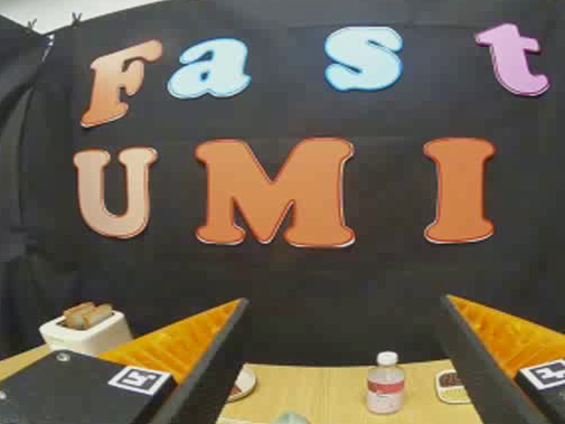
**Guess how far the white toaster at (86, 327) is from the lens.
1. 12.2in
2. 7.0in
3. 21.2in**
3.

**farther from camera: the small bottle at (385, 384) or point (370, 226)?
1. the small bottle at (385, 384)
2. point (370, 226)**
2.

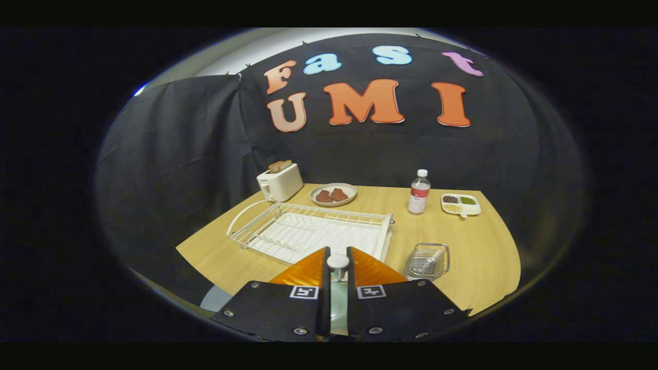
**Guess how far the dish rack at (308, 231) is from the lens.
1. 34.8in
2. 20.7in**
2.

**farther from camera: point (201, 192) or the basket at (427, 260)?
1. point (201, 192)
2. the basket at (427, 260)**
1.

